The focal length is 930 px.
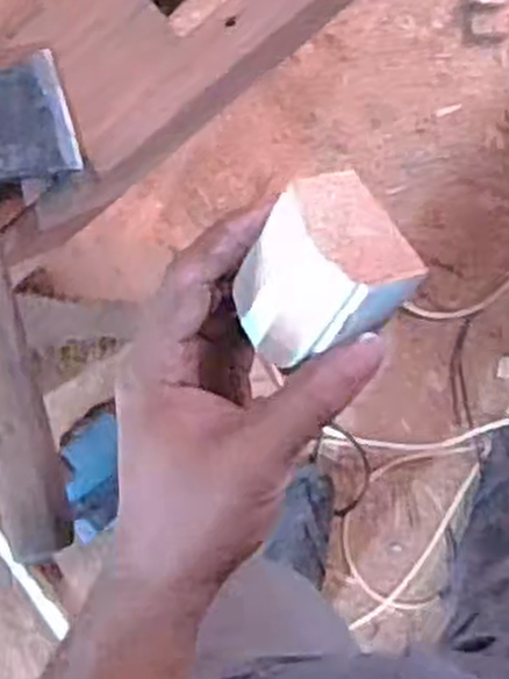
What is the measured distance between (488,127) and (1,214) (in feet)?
3.395

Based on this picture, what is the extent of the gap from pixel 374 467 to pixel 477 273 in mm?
328

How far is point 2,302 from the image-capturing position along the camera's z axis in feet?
1.706

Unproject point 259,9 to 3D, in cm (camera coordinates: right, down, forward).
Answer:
(0.3, -18.3, 50.5)

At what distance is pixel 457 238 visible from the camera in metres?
1.405

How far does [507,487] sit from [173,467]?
3.585 feet

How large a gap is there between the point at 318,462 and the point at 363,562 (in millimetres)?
159

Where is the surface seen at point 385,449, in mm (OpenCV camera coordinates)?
(190, 158, 1363)

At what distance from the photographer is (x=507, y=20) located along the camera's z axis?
1.376 m

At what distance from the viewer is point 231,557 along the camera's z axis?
36.4 centimetres

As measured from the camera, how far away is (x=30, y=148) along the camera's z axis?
1.718ft

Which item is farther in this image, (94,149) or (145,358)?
(94,149)

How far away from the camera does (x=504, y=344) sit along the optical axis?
4.490 feet

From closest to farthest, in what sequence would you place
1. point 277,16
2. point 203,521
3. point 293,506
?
point 203,521 → point 277,16 → point 293,506

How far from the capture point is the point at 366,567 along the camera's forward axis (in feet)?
4.529

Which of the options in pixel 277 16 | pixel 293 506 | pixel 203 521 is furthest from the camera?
pixel 293 506

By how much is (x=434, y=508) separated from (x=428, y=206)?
0.450m

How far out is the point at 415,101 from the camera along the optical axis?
4.613ft

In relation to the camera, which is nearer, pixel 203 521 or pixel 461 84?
pixel 203 521

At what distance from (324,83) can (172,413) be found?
3.660 feet

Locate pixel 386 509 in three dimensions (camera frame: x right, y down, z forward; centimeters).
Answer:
(19.3, 24.8, 138.0)

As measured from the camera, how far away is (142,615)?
0.359 metres

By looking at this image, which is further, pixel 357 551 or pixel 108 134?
pixel 357 551
